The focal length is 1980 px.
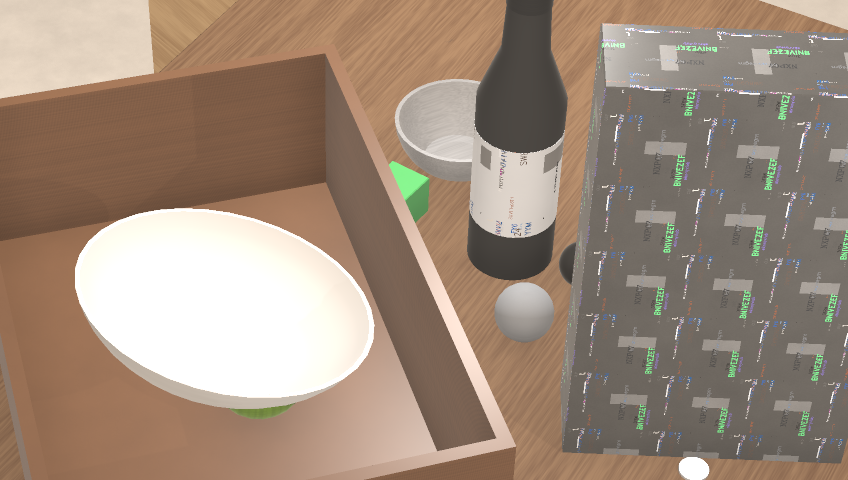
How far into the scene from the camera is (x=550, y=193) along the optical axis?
52.23 inches

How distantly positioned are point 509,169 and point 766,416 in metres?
0.232

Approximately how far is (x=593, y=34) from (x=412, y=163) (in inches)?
8.53

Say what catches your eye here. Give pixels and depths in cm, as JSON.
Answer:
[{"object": "box", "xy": [712, 248], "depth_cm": 113.0}, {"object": "ball", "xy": [524, 312], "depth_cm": 129.7}]

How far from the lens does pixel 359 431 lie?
4.126 feet

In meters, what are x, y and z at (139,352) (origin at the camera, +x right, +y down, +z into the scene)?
(-0.169, 0.067, 1.176)

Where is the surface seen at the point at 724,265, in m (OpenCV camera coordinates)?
(0.173, 0.015, 1.139)

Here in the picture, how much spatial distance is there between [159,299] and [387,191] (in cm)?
15.8

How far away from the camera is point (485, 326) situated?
1.334 metres

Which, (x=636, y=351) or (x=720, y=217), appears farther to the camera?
(x=636, y=351)

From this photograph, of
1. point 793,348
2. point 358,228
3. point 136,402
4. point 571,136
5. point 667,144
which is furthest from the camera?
point 571,136

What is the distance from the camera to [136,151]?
1360 millimetres

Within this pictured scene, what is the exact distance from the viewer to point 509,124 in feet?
4.183

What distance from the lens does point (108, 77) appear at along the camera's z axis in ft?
9.623

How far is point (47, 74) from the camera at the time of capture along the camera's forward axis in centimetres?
293.4

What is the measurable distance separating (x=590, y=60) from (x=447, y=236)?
9.30 inches

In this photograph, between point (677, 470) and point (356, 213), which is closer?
point (677, 470)

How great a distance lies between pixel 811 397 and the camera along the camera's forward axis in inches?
47.72
